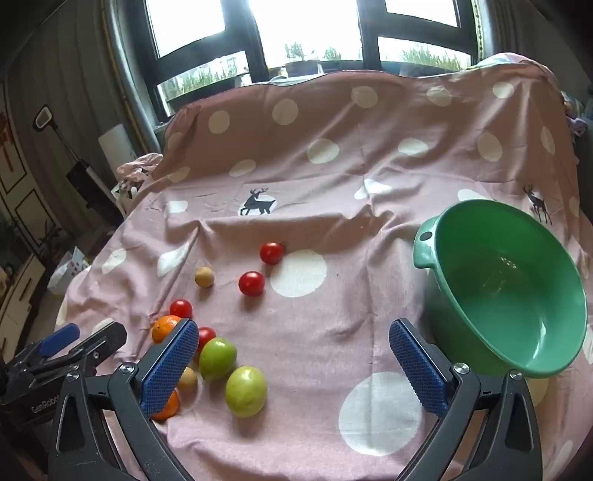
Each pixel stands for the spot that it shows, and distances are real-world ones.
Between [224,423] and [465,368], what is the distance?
0.20 m

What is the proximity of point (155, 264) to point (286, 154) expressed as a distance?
35.6 cm

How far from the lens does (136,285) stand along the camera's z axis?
28.6 cm

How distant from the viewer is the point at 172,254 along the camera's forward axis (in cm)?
31.5

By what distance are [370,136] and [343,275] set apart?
0.34 metres

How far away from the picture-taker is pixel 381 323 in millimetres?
189

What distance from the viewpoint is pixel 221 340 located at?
7.76 inches

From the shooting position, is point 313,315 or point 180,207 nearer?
point 313,315

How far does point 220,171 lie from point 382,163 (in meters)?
0.38

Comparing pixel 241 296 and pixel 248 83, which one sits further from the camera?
pixel 248 83

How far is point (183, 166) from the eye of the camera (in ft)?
1.85

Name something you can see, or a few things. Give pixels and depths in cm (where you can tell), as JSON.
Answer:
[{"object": "window", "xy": [296, 33]}, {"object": "backrest", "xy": [333, 110], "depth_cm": 45.5}, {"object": "green bowl", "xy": [481, 229], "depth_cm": 19.3}]

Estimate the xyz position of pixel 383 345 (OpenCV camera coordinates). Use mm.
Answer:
(74, 77, 172)

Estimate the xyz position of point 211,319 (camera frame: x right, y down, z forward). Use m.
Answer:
(-0.099, 0.076, 0.246)

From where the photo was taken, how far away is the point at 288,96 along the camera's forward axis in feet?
1.54

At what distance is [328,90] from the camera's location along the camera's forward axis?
1.471ft

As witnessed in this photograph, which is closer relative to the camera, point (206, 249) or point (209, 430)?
point (209, 430)

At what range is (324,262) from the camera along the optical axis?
0.28 m
